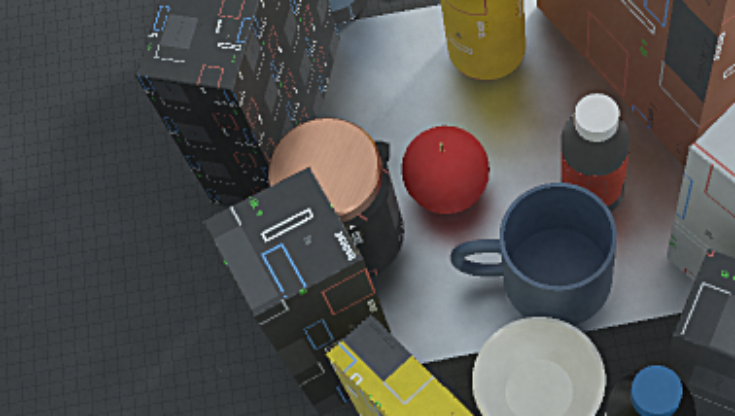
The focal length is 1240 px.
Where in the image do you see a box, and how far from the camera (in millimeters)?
(240, 34), 816 millimeters

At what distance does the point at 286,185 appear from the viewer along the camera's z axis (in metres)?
0.741

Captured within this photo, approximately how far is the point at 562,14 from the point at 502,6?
92mm

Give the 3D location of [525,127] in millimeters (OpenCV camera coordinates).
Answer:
(124, -64, 975)

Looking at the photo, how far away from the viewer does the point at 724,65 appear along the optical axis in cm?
81.2

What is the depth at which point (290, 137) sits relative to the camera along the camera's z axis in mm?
864

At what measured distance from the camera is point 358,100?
3.298 feet

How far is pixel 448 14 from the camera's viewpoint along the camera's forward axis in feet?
3.058

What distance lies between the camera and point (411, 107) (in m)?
0.996

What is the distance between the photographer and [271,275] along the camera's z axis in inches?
28.26

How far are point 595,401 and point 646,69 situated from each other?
245 millimetres

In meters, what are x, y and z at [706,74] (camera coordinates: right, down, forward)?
(0.225, -0.090, 0.816)

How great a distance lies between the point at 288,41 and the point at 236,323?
21.0 cm

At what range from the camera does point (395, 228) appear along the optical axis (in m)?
0.909
